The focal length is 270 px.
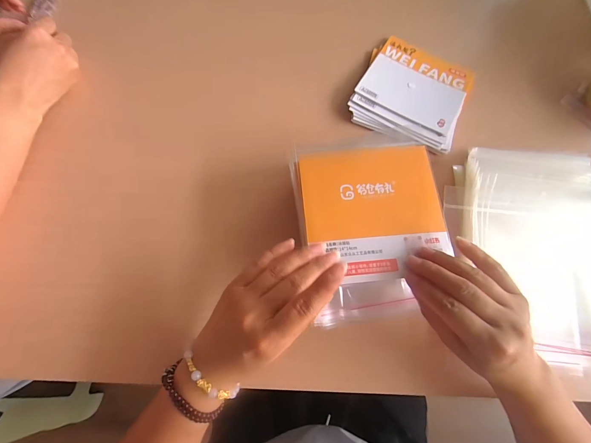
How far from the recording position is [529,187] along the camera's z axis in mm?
311

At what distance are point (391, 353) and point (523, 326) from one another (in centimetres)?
12.7

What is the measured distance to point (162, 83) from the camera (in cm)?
41.8

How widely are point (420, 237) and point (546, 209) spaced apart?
180mm

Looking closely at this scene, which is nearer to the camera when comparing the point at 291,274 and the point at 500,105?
the point at 291,274

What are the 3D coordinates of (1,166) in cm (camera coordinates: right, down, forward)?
(-33.6, -6.2, 31.2)

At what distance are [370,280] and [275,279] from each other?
9.0 cm

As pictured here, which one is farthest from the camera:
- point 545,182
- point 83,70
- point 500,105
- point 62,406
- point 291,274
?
point 62,406

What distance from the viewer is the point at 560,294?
29.2cm

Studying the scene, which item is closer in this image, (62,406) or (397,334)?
(397,334)

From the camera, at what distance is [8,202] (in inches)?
12.63

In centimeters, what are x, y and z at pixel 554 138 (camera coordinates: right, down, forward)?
(39.9, -12.8, 41.5)

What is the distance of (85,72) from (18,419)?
897 mm

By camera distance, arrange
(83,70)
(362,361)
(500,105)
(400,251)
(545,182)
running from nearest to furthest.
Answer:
(400,251) → (362,361) → (545,182) → (83,70) → (500,105)

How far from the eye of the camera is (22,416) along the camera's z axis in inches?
27.90

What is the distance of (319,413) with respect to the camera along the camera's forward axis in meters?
0.40

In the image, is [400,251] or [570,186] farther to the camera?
[570,186]

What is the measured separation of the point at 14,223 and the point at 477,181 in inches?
21.54

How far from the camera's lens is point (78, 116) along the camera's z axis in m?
0.37

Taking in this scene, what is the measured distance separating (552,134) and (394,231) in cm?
36.8

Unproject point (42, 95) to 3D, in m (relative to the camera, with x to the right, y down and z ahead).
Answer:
(-0.314, -0.156, 0.340)

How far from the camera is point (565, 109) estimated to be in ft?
1.32

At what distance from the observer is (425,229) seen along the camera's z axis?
25.8 cm
